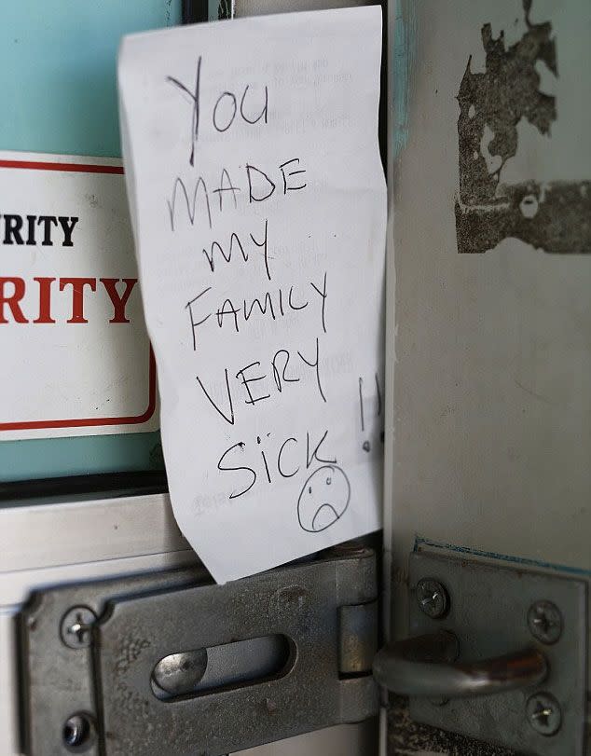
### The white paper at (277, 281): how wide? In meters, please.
About 0.087 m, judging by the image.

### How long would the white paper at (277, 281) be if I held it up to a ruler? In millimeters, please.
I'd say 200 mm.

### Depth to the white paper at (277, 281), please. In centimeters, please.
Close to 50.4 cm.

